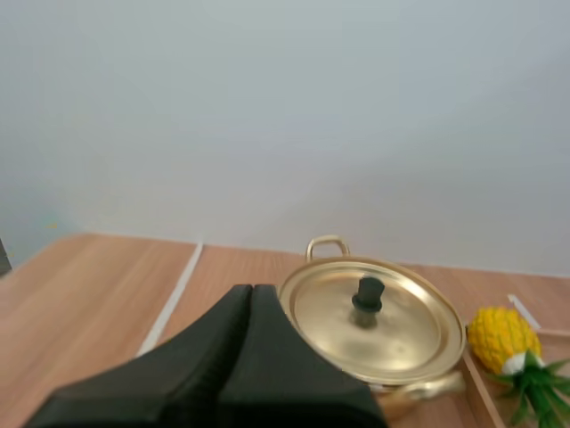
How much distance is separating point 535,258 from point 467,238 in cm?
11.3

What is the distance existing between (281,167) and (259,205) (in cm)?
6.8

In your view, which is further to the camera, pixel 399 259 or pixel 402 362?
pixel 399 259

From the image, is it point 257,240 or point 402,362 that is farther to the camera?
point 257,240

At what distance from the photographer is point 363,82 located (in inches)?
16.79

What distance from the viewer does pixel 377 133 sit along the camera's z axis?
453mm

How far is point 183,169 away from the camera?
491 millimetres

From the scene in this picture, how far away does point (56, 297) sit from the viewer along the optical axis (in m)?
0.412

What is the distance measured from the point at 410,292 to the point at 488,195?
0.731ft

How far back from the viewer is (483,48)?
40.3cm

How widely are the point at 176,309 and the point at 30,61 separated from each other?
36.2 centimetres

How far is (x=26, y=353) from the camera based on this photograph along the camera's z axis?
1.107 feet

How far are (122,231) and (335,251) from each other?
0.334 metres

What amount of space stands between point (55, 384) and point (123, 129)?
31.0 centimetres

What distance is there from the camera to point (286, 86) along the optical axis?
43.4 cm

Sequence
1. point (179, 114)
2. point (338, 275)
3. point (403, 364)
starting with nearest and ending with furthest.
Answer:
point (403, 364) → point (338, 275) → point (179, 114)

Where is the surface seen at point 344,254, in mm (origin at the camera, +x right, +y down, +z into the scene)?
(65, 54, 413)

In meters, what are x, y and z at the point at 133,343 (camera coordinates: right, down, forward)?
(-0.163, 0.140, 0.358)

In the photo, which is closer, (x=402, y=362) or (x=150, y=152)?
(x=402, y=362)

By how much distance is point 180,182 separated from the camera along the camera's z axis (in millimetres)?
500

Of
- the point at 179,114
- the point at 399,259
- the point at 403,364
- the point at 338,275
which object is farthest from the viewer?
the point at 399,259

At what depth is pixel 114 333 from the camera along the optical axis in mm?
368

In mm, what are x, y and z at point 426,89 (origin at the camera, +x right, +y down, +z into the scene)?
(168, -147, 426)
